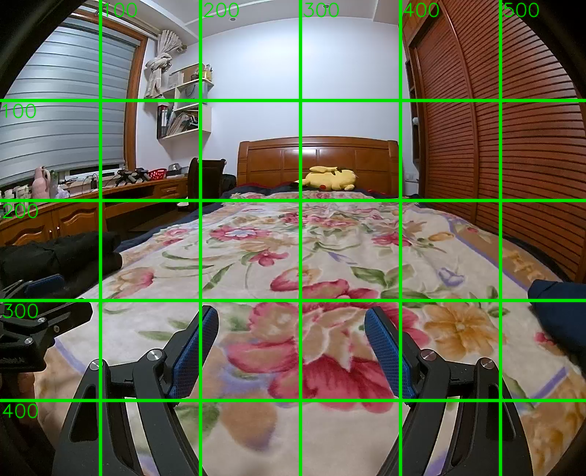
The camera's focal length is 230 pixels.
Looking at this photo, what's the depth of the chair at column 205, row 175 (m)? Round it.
1.4 m
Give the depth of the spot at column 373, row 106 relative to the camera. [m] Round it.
1.7 m
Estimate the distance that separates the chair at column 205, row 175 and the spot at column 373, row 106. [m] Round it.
1.5 m
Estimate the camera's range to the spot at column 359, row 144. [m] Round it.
1.7 m
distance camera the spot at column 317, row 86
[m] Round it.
1.7 m
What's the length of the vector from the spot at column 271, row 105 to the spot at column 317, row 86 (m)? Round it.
0.4 m
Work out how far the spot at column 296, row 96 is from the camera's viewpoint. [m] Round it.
1.8 m
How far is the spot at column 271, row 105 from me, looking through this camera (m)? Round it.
1.8 m
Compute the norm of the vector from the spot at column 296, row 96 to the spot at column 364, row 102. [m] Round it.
0.6 m
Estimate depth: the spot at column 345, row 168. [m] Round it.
1.8 m
